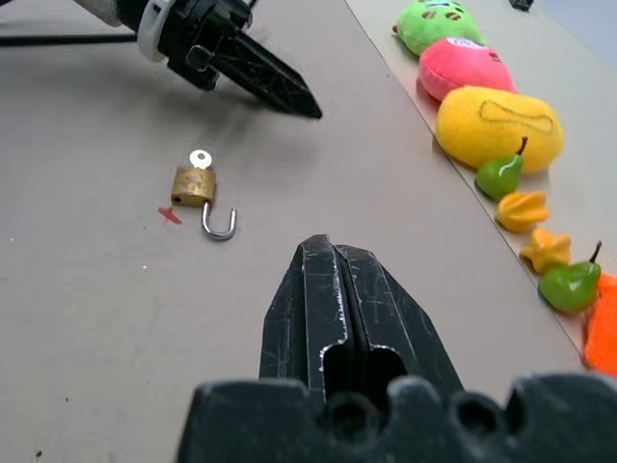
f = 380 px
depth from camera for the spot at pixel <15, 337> 15.4 cm.
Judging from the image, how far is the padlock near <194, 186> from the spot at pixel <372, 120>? 16.3 cm.
